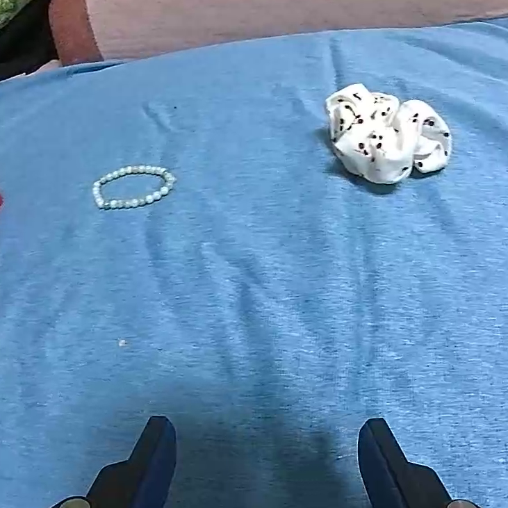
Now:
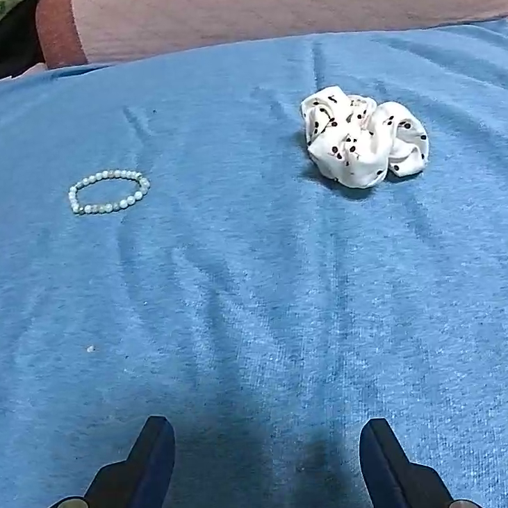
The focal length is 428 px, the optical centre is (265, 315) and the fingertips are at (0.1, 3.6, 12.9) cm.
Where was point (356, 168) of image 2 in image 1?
[382, 164]
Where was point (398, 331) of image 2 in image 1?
[427, 323]
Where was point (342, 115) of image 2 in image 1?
[367, 112]
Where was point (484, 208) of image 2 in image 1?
[504, 204]
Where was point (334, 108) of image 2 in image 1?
[359, 105]
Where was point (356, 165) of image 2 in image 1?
[382, 162]
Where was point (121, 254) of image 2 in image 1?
[149, 249]
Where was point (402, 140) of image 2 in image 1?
[426, 137]
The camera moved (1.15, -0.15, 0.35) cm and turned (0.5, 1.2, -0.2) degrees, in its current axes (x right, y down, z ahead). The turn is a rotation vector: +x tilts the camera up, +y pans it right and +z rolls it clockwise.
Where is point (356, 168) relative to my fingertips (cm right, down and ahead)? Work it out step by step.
Same point in image 1: (382, 164)
Lens distortion: too large to triangulate
Depth by eye ~ 22.8 cm
Right of the camera ~ 5.1 cm
Down from the camera ~ -8.3 cm
Offset = (right, down, depth) - fingertips = (5.1, -8.3, 22.8) - (0.1, 3.6, 12.9) = (5.0, -11.9, 9.9) cm
Between the fingers? no
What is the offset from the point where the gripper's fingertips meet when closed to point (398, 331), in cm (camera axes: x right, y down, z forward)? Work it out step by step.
Same point in image 1: (427, 323)
Lens distortion: too large to triangulate
Depth by eye ~ 18.9 cm
Right of the camera ~ 6.1 cm
Down from the camera ~ 0.7 cm
Offset = (right, down, depth) - fingertips = (6.1, 0.7, 18.9) - (0.1, 3.6, 12.9) = (6.0, -2.9, 6.0) cm
Between the fingers? no
